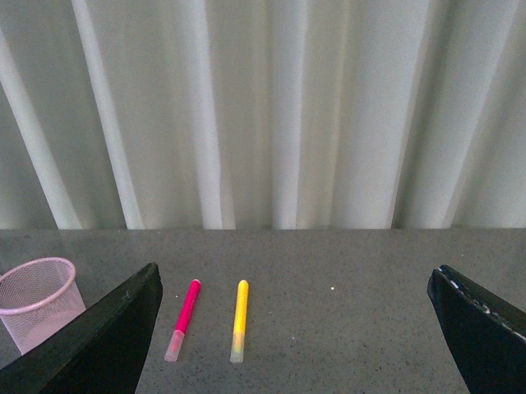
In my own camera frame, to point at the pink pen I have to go down.
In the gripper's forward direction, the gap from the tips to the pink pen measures 20.8cm.
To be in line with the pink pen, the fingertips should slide 11.8cm left.
